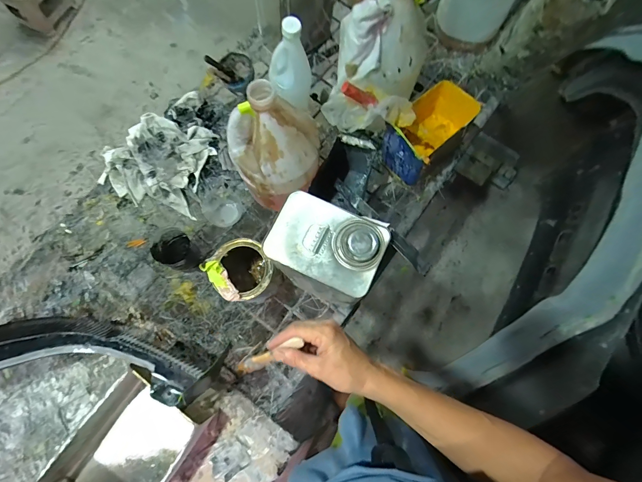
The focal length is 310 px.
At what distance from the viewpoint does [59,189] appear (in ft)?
5.02

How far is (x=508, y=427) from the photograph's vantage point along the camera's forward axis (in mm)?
350

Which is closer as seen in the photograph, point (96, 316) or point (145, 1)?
point (96, 316)

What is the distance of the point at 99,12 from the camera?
1847 millimetres

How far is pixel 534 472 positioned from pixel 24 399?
83.7cm

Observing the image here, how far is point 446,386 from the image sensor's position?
1.04 metres

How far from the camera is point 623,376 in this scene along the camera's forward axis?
1.02 m

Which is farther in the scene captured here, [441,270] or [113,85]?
[113,85]

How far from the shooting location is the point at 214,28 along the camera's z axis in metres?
1.73

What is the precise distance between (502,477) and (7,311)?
877 millimetres

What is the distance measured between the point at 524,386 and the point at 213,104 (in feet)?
3.69

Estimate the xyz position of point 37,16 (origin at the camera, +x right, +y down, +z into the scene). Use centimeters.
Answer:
(-152.3, -120.2, 166.5)

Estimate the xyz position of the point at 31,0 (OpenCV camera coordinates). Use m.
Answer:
(-1.536, -1.275, 1.644)

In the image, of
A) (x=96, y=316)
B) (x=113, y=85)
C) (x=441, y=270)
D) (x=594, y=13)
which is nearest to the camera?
(x=594, y=13)

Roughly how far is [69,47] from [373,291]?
212.9 cm

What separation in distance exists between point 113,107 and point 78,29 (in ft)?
2.01

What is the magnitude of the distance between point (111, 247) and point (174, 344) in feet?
0.84

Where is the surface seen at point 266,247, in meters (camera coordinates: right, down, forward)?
(-0.075, 0.009, 0.425)

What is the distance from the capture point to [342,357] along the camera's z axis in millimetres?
364

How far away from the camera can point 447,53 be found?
0.79 metres

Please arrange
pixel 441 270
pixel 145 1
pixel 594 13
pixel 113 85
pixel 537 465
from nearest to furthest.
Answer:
pixel 537 465 < pixel 594 13 < pixel 441 270 < pixel 113 85 < pixel 145 1

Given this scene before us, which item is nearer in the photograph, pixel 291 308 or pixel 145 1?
pixel 291 308

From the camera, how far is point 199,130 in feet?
2.23
